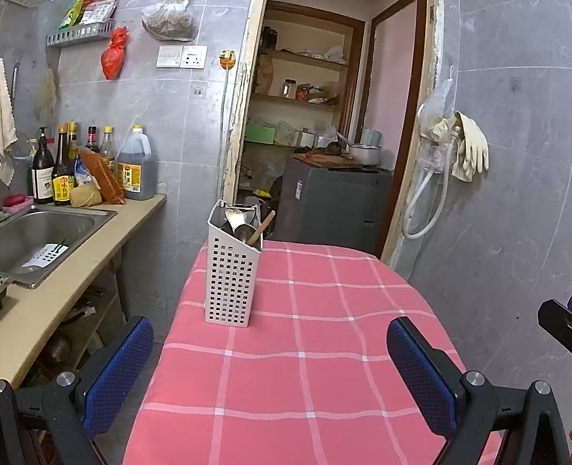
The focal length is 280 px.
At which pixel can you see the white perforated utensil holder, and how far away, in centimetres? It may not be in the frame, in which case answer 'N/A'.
(233, 270), 38 cm
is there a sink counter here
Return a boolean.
true
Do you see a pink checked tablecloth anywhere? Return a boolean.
true
